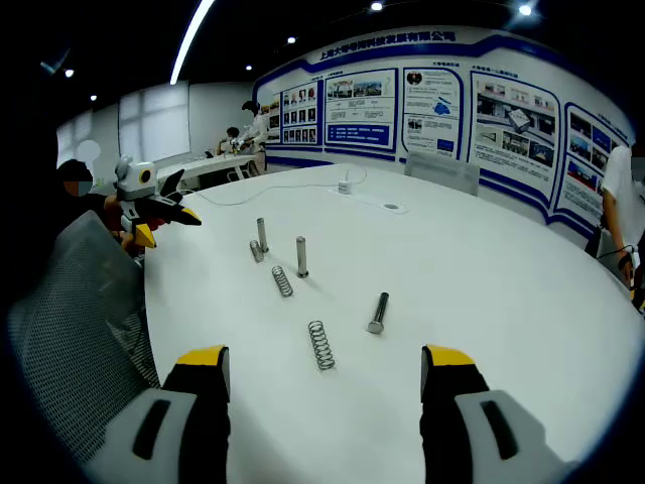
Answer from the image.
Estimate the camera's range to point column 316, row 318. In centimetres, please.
23.0 centimetres
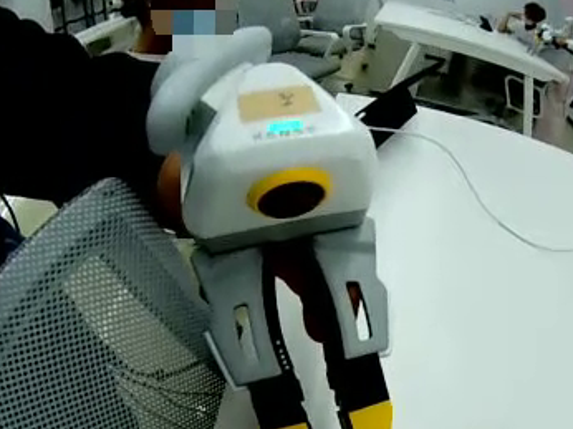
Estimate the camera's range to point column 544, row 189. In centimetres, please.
45.1 centimetres
